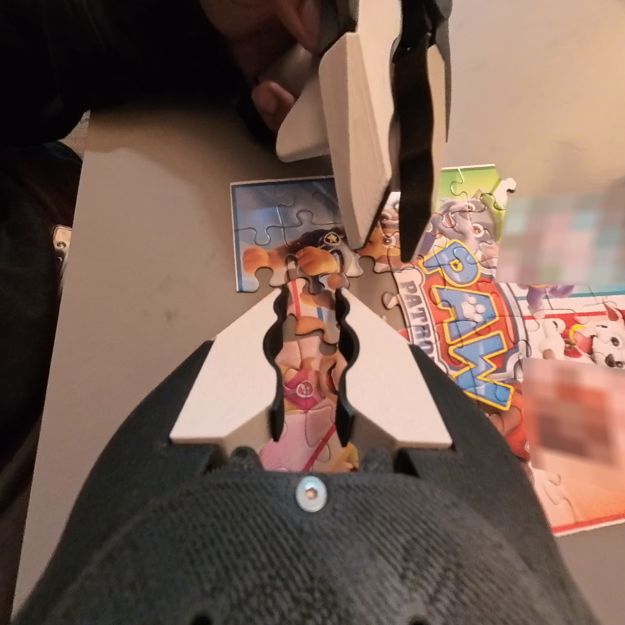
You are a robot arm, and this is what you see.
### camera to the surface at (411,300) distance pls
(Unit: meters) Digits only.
0.166

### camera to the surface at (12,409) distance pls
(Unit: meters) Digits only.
0.178

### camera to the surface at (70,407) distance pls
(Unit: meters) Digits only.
0.140

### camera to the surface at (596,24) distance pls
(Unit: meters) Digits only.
0.251

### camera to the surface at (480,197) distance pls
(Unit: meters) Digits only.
0.191

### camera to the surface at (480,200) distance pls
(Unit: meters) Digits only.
0.190

